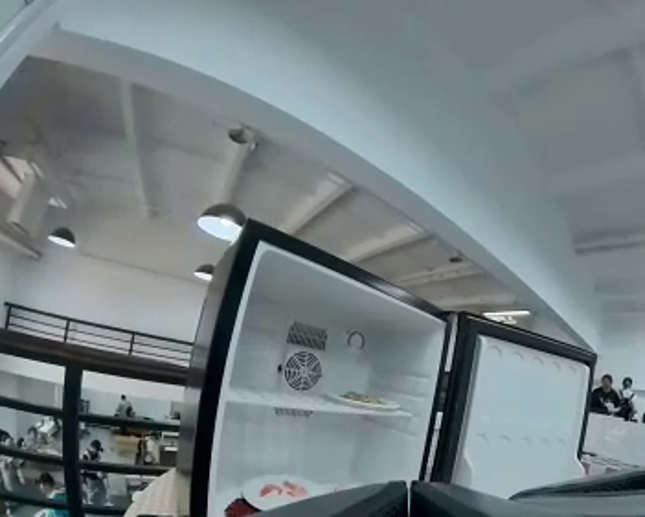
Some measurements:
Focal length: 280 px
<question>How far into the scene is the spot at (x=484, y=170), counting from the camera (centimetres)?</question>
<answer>214.4 centimetres</answer>
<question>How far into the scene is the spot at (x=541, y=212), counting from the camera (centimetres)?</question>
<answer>261.2 centimetres</answer>
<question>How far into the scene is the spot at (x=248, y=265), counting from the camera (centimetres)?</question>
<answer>35.2 centimetres</answer>
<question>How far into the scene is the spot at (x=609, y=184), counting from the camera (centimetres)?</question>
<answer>222.9 centimetres</answer>
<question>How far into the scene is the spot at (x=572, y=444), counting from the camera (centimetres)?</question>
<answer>35.9 centimetres</answer>
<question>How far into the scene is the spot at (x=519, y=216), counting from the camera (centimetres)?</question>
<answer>232.9 centimetres</answer>
